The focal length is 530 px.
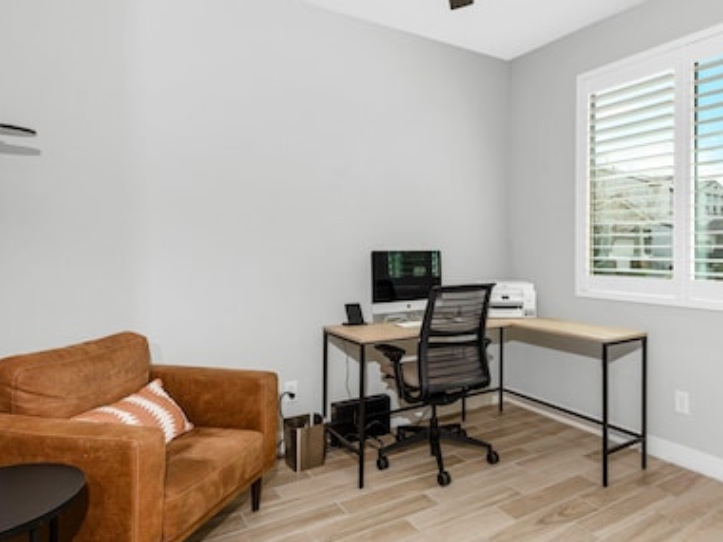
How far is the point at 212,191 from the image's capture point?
317 centimetres

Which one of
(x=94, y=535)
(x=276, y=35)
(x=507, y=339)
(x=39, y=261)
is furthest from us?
(x=507, y=339)

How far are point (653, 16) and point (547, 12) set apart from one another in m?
0.64

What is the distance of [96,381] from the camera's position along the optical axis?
91.8 inches

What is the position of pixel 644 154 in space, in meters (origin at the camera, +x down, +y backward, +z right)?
(-0.72, -3.05, 1.76)

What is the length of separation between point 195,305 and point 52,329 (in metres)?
0.66

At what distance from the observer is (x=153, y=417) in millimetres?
2380

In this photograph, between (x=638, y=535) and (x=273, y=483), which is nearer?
(x=638, y=535)

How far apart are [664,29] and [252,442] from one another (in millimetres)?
3166

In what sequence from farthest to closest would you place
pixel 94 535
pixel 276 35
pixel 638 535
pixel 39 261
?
pixel 276 35 → pixel 39 261 → pixel 638 535 → pixel 94 535

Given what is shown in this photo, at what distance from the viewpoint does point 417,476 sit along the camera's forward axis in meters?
2.91

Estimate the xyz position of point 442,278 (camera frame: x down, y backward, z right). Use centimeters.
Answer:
(6, -388, 62)

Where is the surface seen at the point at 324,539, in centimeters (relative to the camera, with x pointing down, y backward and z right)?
(117, -233, -14)

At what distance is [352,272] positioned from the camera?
3582 millimetres

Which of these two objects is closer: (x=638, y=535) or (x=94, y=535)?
(x=94, y=535)

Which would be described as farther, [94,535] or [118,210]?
[118,210]

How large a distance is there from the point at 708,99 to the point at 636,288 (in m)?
1.15

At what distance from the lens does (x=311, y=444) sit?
120 inches

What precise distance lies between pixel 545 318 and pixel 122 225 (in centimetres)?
276

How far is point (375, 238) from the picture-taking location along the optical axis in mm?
3664

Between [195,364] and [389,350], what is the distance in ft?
3.60

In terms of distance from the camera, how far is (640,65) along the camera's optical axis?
3.03m

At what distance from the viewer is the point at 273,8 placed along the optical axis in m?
3.30
